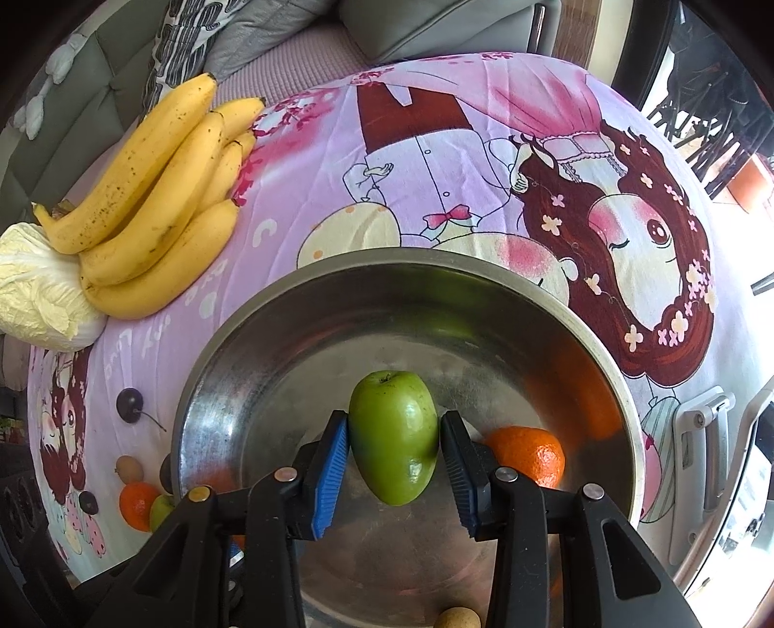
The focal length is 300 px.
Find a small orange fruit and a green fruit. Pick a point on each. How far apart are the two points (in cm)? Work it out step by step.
Small orange fruit: at (533, 452), depth ≈ 9.7 cm
Green fruit: at (393, 419), depth ≈ 10.4 cm
Difference in the image plane ≈ 5.4 cm
Depth difference = 10.4 - 9.7 = 0.7 cm
Straight-line distance = √(difference in the image plane² + depth difference²) = √(5.4² + 0.7²) = 5.4 cm
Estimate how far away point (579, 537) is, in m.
0.053
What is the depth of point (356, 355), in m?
0.147
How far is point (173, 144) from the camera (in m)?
0.120
